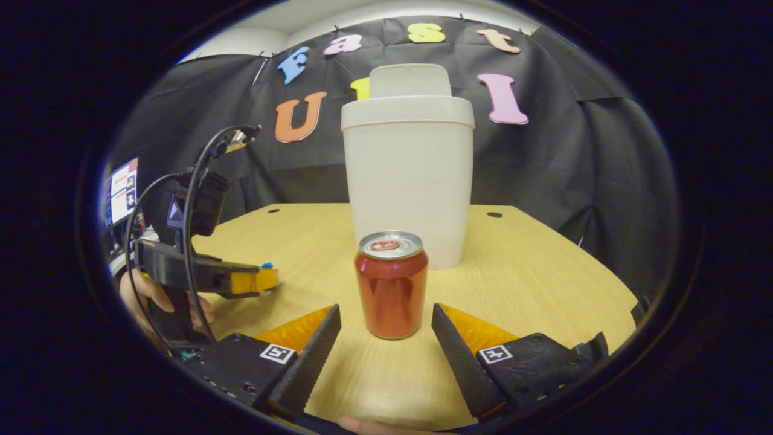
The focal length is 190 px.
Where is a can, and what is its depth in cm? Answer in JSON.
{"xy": [392, 283], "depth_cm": 14.8}
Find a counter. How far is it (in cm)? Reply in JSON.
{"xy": [531, 271], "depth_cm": 26.4}
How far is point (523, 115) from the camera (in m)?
0.497
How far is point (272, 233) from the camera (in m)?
0.489
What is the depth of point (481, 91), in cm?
52.8
